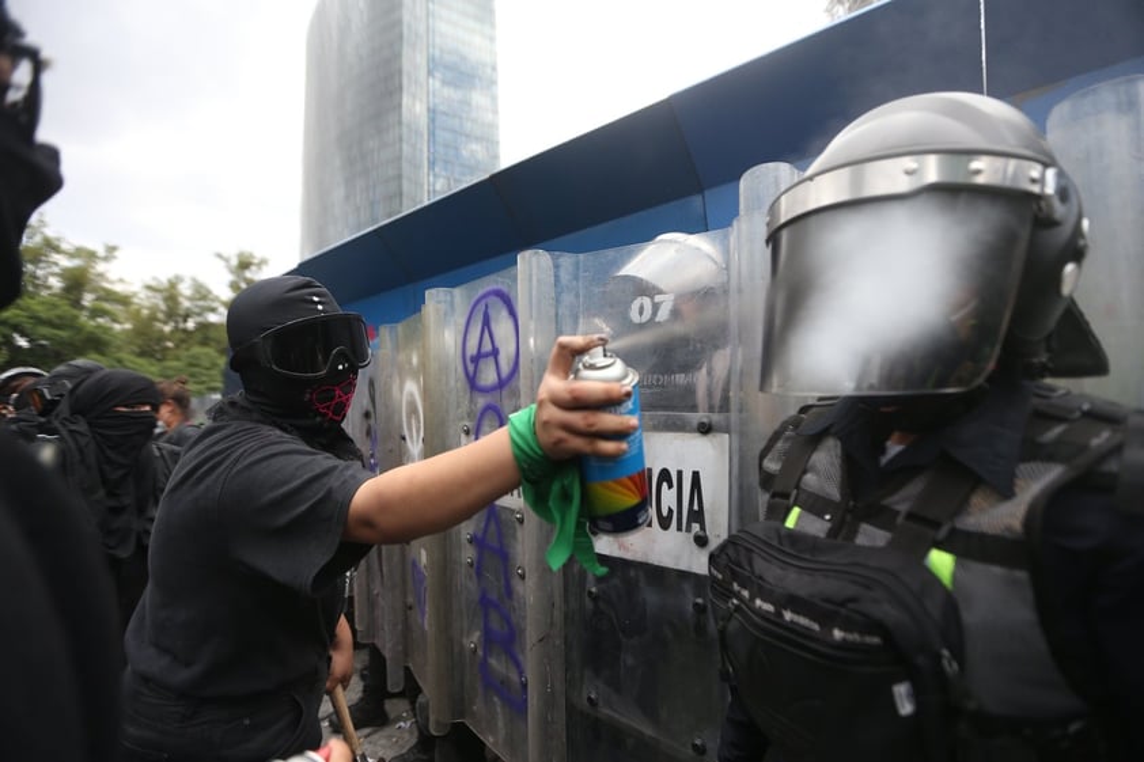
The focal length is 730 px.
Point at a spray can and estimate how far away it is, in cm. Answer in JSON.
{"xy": [621, 472], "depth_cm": 66.7}
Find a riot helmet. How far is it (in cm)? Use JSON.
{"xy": [923, 253], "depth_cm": 62.4}
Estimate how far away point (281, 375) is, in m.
0.942
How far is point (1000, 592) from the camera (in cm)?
55.1
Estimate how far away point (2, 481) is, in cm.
40.8
